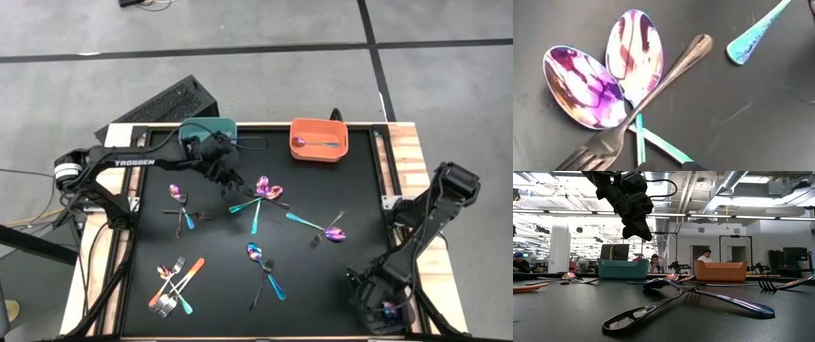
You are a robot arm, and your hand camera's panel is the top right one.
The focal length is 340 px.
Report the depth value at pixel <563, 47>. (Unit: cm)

21.6

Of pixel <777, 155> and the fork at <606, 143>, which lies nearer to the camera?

fork at <606, 143>

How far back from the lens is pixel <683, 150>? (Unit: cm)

25.0

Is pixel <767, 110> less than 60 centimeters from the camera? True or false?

true

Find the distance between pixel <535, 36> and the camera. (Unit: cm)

24.2

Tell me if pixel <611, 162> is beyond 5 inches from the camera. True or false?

true

